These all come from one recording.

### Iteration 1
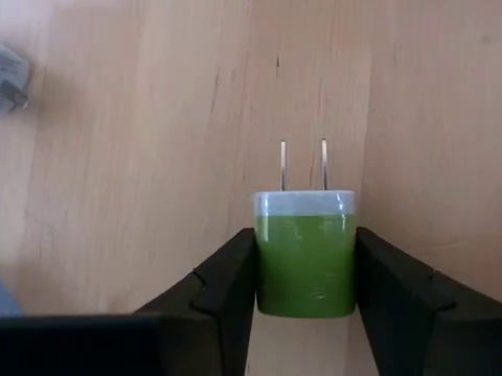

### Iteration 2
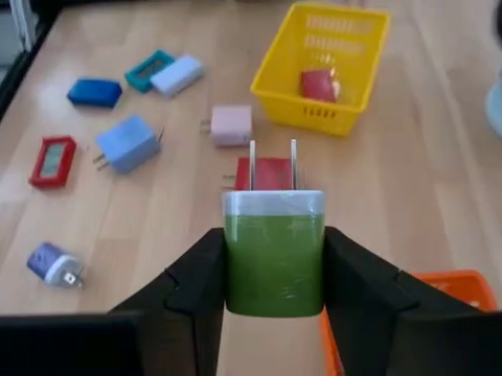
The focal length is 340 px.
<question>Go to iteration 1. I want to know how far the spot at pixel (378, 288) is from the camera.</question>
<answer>8.0 centimetres</answer>
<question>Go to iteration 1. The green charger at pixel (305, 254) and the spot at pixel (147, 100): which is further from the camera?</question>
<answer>the spot at pixel (147, 100)</answer>
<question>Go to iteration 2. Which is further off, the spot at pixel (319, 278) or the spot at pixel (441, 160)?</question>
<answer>the spot at pixel (441, 160)</answer>
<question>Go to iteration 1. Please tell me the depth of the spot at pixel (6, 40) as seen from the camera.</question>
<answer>16.3 centimetres</answer>
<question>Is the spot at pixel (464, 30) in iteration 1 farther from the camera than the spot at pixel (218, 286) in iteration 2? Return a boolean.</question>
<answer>true</answer>
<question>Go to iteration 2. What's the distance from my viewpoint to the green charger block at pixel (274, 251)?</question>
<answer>8.8 centimetres</answer>
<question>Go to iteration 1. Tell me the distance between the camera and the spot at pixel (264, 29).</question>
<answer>12.8 centimetres</answer>
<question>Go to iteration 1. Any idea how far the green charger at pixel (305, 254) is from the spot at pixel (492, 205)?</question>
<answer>6.7 centimetres</answer>
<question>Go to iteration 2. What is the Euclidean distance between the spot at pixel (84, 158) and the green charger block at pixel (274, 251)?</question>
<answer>36.6 centimetres</answer>
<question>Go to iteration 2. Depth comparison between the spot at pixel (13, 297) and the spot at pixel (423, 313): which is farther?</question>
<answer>the spot at pixel (13, 297)</answer>
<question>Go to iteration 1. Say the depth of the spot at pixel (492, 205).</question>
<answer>10.3 centimetres</answer>
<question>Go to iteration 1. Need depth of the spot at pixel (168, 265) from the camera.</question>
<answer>13.3 centimetres</answer>
